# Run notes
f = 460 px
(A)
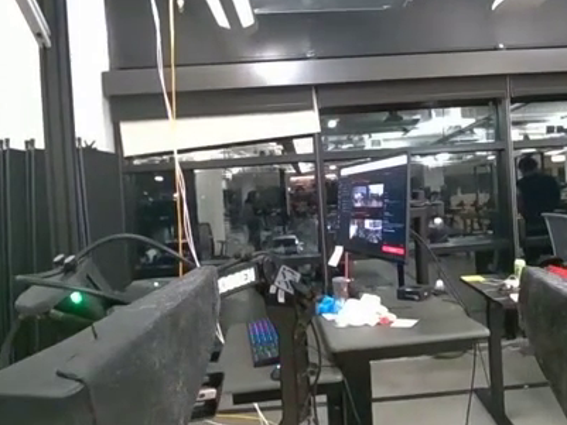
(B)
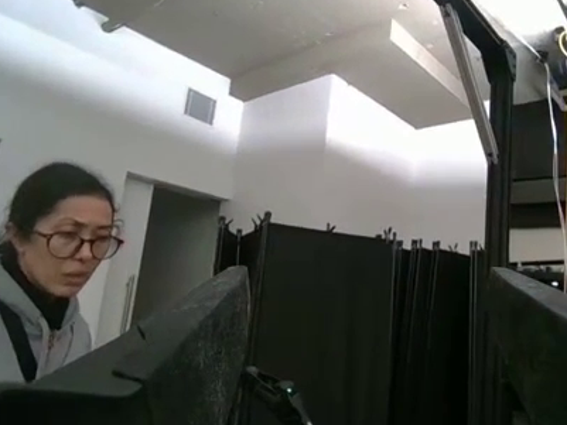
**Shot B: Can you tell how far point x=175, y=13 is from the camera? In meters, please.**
~3.29 m.

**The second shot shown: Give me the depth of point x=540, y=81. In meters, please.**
~3.42 m.

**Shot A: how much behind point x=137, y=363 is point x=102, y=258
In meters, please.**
~3.05 m.

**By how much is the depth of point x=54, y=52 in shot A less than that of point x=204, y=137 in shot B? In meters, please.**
2.94 m.

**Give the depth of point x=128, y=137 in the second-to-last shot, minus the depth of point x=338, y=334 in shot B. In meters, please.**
1.17 m.

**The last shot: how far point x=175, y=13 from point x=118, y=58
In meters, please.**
~0.55 m.

